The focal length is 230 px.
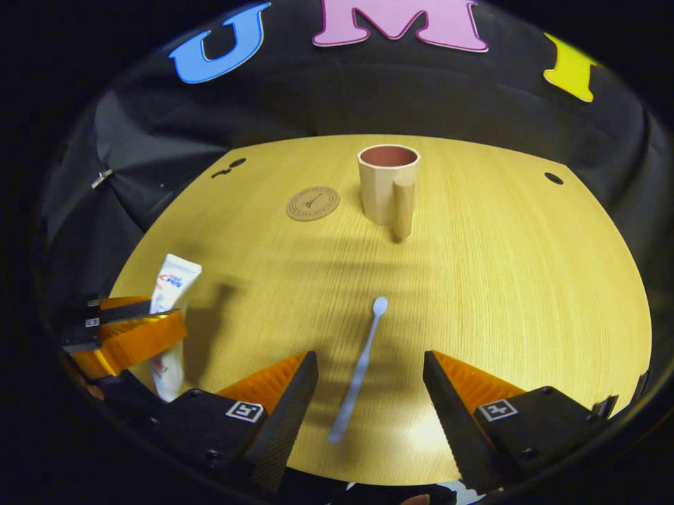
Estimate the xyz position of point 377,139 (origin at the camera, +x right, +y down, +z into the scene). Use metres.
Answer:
(0.090, -0.319, 0.495)

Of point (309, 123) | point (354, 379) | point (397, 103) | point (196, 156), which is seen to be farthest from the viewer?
point (196, 156)

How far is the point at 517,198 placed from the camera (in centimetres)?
29.4

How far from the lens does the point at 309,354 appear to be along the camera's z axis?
13.8 centimetres

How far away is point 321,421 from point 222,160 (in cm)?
81.1

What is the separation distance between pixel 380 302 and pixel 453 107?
0.501m

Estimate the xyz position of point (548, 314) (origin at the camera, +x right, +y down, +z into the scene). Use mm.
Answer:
(242, 81, 167)

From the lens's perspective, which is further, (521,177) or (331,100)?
(331,100)

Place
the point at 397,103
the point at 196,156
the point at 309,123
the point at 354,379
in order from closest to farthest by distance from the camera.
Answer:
the point at 354,379, the point at 397,103, the point at 309,123, the point at 196,156

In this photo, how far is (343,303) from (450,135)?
522mm

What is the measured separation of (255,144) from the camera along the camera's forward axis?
2.063ft

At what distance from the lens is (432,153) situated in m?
0.416

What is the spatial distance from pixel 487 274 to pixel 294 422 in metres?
0.254

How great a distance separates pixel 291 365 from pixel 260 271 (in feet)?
0.626

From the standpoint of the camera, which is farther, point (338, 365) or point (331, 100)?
point (331, 100)

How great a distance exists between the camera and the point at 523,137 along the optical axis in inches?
13.79

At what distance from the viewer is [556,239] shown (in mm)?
226

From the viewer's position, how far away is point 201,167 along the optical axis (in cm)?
67.3

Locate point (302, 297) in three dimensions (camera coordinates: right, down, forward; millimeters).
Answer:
(-41, 58, 255)

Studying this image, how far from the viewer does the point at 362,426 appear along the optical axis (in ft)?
0.489

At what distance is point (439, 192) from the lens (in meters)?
0.329

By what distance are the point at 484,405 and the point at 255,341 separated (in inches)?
9.21

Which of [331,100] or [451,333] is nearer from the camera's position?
[451,333]
